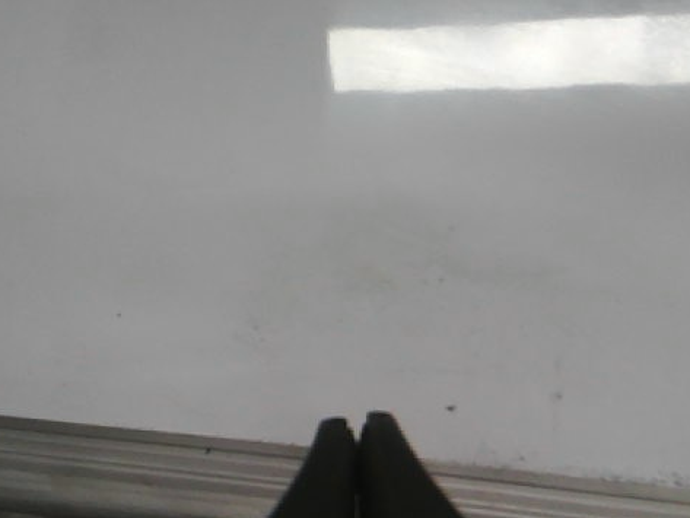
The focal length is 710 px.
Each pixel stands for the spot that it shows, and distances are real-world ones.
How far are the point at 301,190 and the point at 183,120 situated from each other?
0.04m

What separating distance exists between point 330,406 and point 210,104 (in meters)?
0.10

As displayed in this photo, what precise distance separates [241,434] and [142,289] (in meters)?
0.06

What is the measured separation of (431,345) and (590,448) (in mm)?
48

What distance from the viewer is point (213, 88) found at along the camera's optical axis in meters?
0.23

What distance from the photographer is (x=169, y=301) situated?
0.21 metres

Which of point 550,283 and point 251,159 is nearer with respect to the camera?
point 550,283

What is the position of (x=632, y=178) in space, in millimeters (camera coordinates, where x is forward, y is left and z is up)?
(204, -82, 23)

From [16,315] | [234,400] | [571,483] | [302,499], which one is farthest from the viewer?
[16,315]

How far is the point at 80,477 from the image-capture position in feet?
0.60

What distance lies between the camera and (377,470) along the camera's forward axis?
9.3 cm

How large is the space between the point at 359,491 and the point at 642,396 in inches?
4.58

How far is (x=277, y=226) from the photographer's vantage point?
21.3cm

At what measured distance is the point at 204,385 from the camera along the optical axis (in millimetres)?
196

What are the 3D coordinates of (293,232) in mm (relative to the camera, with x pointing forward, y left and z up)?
(212, 15, 8)

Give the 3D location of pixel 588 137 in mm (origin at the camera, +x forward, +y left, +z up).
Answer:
(208, -71, 35)

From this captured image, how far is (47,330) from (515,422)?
0.442ft

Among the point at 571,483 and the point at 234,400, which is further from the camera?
the point at 234,400

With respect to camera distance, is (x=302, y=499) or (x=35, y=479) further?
(x=35, y=479)

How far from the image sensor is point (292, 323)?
203mm

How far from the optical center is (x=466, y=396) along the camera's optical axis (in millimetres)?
185

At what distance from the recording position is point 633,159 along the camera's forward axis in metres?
0.20

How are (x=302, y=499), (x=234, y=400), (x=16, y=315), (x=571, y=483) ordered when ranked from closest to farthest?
(x=302, y=499)
(x=571, y=483)
(x=234, y=400)
(x=16, y=315)
